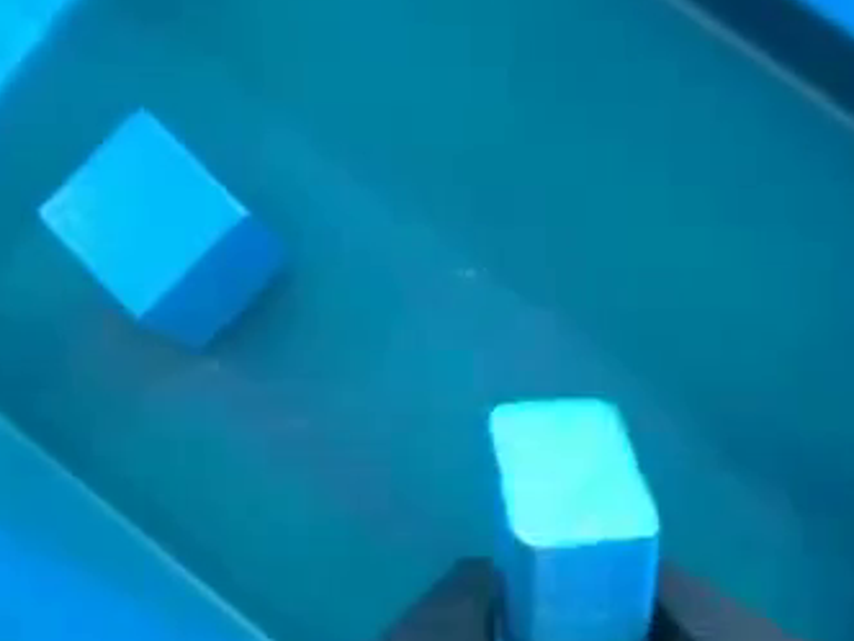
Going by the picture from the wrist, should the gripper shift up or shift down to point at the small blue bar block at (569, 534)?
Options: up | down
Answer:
up
